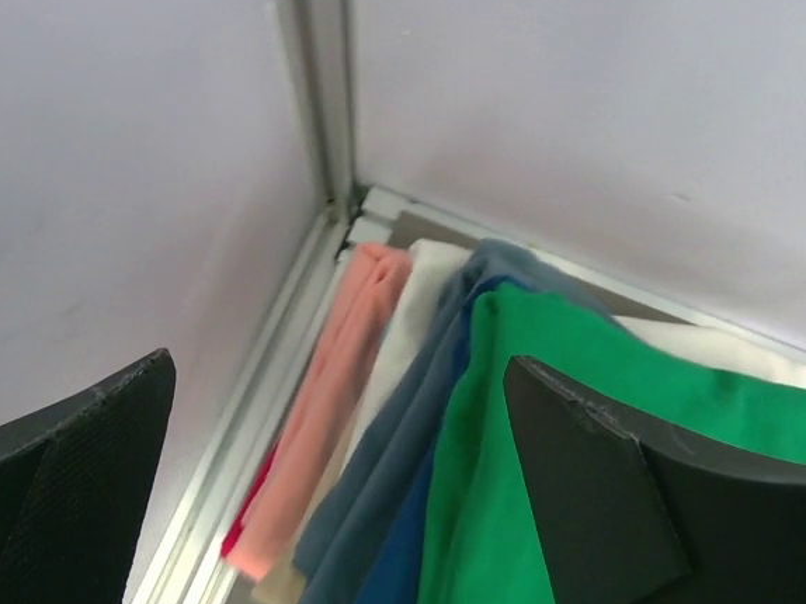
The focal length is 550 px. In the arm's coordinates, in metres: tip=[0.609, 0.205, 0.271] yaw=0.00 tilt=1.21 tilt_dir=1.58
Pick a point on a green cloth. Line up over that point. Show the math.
Green cloth: at (483, 582)
Where the gripper would land: (356, 416)
Gap right in the picture ≈ 0.041 m
Gap up in the picture ≈ -0.060 m
Picture right, in the arm's axes = (cos(yaw), sin(yaw)) = (cos(0.00), sin(0.00)) = (1.000, 0.000)
Picture up, in the arm's axes = (-sin(yaw), cos(yaw)) = (0.000, 1.000)
Move = gap right × picture right + gap up × picture up = 0.041 × (1.000, 0.000) + (-0.060) × (0.000, 1.000) = (0.041, -0.060) m
Goal = tip + move = (0.609, 0.205) + (0.041, -0.060) = (0.650, 0.145) m
Length of the move = √(0.041² + (-0.060)²) = 0.073 m
Already lined up (within 0.02 m)? 0.073 ≥ 0.02, so no
